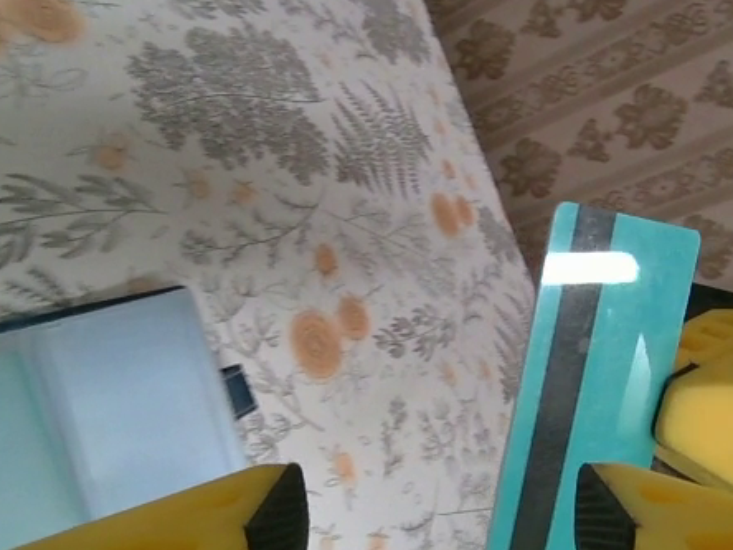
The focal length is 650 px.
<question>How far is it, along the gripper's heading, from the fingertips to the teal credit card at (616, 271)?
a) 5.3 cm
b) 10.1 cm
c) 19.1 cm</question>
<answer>a</answer>
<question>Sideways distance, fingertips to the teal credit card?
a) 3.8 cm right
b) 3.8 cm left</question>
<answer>a</answer>
